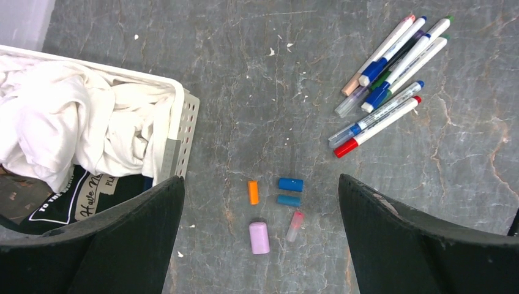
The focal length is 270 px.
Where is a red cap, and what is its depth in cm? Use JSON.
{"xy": [350, 145], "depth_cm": 33.3}
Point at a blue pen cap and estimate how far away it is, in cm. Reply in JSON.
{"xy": [287, 200], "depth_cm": 34.8}
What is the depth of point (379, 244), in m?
0.095
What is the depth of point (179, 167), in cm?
34.6
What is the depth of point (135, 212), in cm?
9.3
